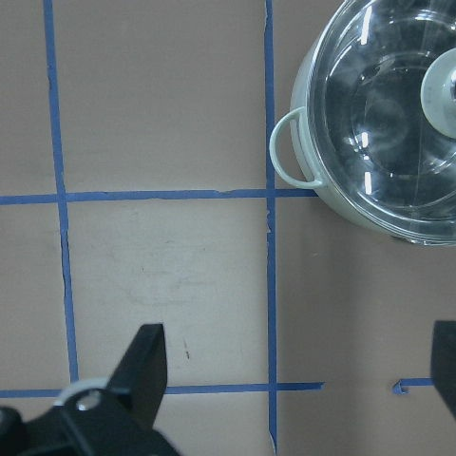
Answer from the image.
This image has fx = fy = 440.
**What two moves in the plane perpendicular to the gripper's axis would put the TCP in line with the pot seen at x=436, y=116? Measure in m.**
Shift 0.115 m right and 0.083 m up.

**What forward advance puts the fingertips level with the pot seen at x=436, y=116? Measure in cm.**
Roughly 20.7 cm ahead of the tips.

